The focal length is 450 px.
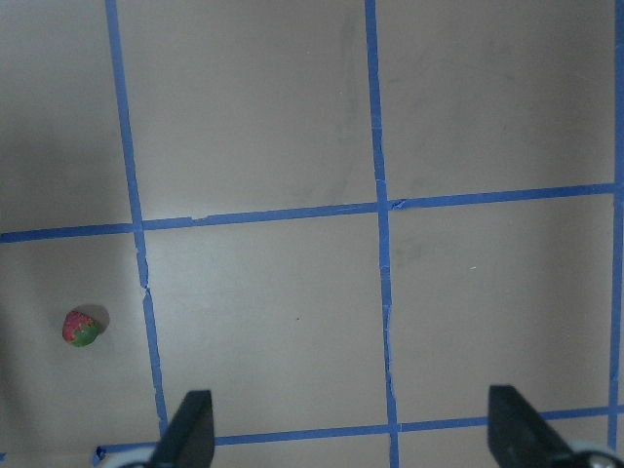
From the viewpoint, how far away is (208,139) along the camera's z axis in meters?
0.441

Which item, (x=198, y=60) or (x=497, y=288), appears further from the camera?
(x=497, y=288)

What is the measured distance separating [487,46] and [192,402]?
1.392ft

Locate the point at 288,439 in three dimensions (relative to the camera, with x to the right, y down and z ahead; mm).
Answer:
(-27, 219, 486)

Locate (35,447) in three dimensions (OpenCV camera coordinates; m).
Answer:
(-0.299, 0.228, 0.483)

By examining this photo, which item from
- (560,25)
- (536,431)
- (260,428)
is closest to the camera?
(536,431)

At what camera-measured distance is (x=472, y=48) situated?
0.430 metres

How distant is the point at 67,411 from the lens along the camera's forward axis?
1.570 ft

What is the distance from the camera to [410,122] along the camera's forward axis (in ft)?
1.443

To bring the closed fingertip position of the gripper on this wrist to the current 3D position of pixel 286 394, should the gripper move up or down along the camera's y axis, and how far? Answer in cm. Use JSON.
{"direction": "down", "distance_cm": 11.0}

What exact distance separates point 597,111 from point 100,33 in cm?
48.3

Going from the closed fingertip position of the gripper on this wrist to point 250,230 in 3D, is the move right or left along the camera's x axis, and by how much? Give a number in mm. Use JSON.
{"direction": "left", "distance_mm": 76}

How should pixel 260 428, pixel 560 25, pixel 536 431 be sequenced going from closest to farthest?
pixel 536 431 < pixel 560 25 < pixel 260 428

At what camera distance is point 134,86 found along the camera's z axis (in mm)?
433

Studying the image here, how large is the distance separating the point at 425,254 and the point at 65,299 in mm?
369

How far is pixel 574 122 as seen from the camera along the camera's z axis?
0.441m

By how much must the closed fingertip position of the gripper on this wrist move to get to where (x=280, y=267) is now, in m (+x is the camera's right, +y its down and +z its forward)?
(-0.046, -0.025, 0.299)

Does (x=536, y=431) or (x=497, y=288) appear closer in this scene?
(x=536, y=431)

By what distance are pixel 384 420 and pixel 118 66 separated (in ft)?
1.469

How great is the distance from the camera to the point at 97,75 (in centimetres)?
43.2

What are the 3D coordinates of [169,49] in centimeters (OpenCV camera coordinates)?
(-13.7, -17.7, 42.9)

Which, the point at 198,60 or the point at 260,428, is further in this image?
the point at 260,428

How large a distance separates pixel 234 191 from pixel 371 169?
0.137 m

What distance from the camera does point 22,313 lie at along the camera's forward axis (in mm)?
463

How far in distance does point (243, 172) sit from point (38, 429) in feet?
1.158

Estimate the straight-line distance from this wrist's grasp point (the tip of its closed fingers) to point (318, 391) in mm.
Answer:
335

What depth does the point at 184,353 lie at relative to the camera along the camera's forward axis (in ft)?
1.544
